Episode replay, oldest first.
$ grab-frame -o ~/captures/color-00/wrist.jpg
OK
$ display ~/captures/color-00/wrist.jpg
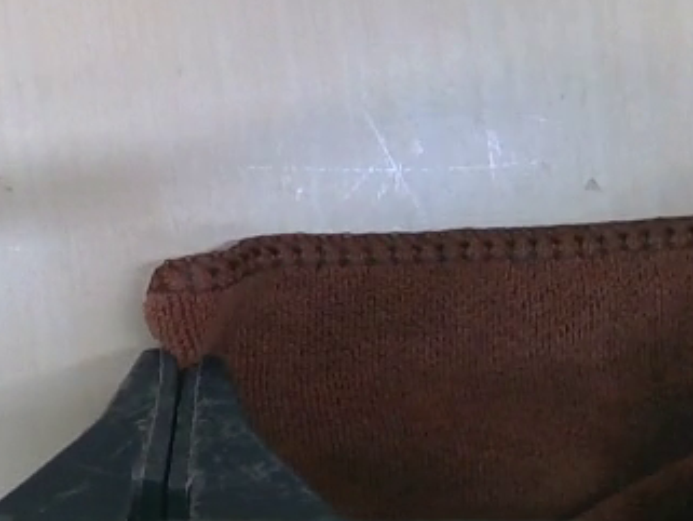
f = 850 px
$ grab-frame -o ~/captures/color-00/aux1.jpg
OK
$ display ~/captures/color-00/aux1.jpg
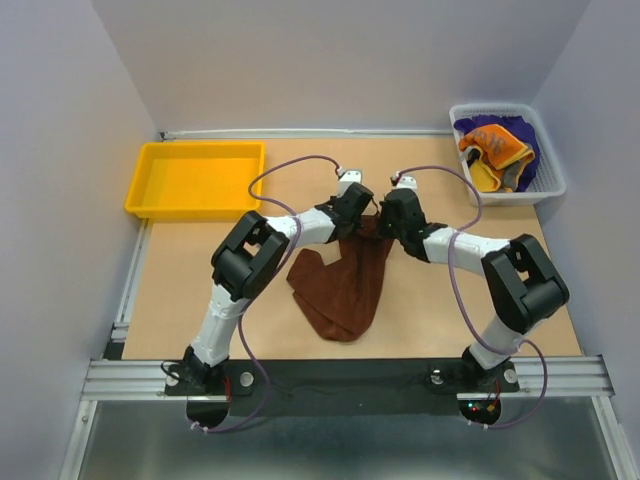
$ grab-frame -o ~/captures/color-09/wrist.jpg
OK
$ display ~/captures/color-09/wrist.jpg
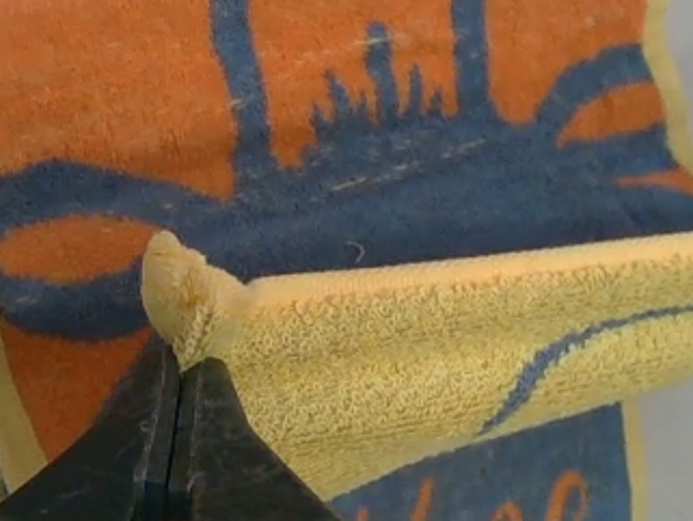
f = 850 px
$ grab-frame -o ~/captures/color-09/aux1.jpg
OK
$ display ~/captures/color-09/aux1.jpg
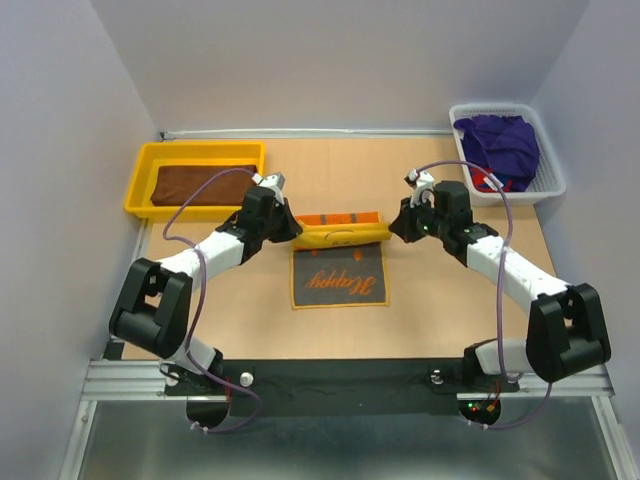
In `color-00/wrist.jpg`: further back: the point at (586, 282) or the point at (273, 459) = The point at (586, 282).
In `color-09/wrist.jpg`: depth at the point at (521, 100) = 11.7 inches.
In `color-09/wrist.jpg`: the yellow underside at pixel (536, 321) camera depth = 7.3 inches.
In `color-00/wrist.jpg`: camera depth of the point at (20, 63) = 5.5 inches.
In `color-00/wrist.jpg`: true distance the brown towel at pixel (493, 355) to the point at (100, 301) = 2.8 inches.
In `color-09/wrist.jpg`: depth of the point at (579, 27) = 12.2 inches.
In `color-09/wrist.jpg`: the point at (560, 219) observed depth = 12.0 inches.
